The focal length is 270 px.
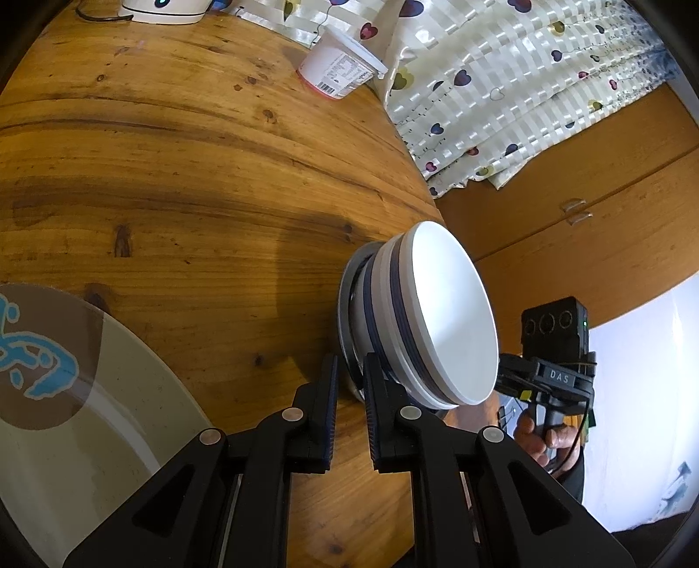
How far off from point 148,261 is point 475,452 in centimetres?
15.8

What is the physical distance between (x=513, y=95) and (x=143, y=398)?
103.2cm

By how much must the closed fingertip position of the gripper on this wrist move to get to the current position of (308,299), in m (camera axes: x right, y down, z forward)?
(-0.025, -0.030, 0.042)

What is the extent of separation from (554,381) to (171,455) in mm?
250

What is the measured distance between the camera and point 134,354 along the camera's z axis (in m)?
0.066

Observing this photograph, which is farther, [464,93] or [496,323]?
[496,323]

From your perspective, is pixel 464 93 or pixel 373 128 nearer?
pixel 373 128

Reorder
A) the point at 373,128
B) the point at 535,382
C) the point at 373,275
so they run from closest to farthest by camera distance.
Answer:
1. the point at 373,275
2. the point at 535,382
3. the point at 373,128

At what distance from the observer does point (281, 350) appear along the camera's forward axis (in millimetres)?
146

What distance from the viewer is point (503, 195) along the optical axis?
86.2cm

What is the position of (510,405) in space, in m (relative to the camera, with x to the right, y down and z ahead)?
(0.281, 0.194, 0.372)

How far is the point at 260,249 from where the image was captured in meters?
0.159

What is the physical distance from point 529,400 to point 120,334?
29.9cm

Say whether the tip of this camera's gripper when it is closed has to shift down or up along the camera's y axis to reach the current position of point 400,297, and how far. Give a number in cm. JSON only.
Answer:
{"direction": "up", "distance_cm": 3.3}

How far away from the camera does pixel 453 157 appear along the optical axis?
2.770ft

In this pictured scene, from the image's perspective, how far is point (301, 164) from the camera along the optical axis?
0.708 ft

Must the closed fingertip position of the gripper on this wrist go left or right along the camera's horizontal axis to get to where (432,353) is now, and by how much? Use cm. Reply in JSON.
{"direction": "right", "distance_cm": 3.7}

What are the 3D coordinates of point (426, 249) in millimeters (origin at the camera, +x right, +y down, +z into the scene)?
(41, -23, 135)

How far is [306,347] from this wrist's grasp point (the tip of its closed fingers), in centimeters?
3.7

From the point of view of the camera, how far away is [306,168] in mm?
218

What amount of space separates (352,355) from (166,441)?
0.313ft

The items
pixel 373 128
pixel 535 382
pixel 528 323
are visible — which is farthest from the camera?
pixel 373 128

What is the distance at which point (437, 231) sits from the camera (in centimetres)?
15.1

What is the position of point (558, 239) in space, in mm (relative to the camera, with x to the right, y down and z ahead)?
(755, -191, 728)

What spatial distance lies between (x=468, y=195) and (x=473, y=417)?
926mm

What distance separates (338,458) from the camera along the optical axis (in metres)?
0.142

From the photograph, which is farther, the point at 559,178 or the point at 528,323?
the point at 559,178
